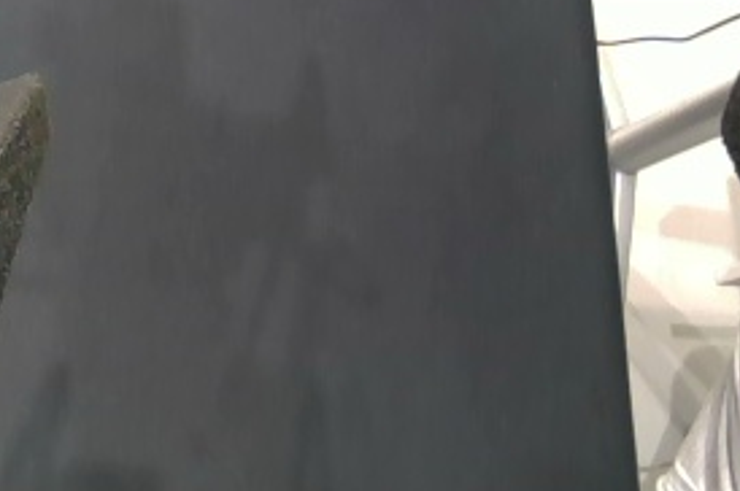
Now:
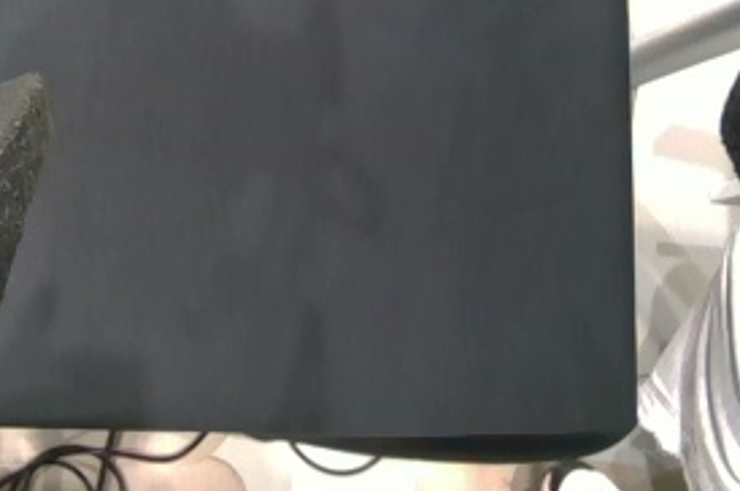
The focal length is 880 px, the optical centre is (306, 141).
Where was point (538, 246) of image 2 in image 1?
[533, 351]
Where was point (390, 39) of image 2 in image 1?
[378, 159]
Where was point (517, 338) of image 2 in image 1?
[518, 443]
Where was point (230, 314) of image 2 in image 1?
[238, 434]
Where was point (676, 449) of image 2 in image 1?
out of view
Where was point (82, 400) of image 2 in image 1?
out of view
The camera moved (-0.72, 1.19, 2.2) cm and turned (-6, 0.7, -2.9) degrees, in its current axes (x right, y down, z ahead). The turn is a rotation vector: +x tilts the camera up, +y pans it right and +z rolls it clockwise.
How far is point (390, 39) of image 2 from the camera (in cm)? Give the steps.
Match in image 1: (378, 159)
Lens distortion: small
Corrected for the turn = (378, 159) rotated by (6, -0.7, 2.9) degrees = (369, 70)
Disparity in y = 70 - 39 = 31 px
Pixels from centre = 70 - 141 = -71 px
Depth = (focal length · move down - pixels from centre · move ahead) / disparity = (880 · 1.19 - (-71) · 2.2) / 31 = (1047.2 - (-156.2)) / 31 = 1203.4 / 31 = 38.8 cm
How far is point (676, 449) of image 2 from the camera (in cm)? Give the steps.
Match in image 1: out of view, so can't triangulate
Estimated depth ≈ 96.9 cm
